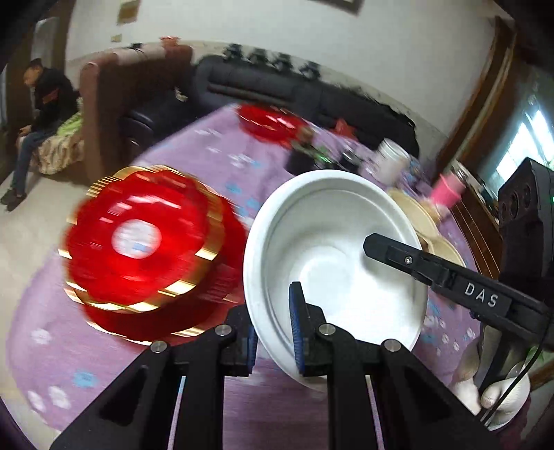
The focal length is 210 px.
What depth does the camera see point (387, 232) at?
15.0 centimeters

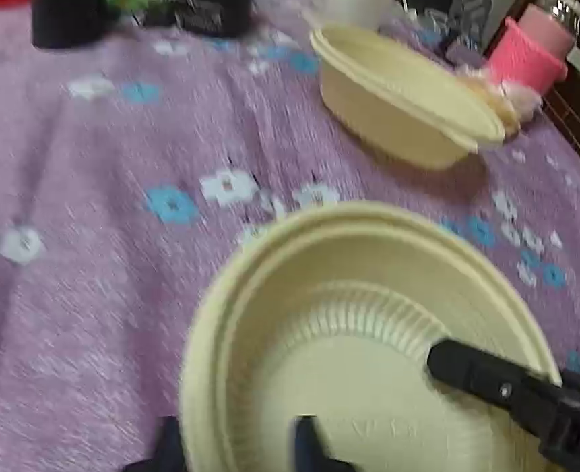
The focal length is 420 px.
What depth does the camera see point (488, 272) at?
16.2 centimeters

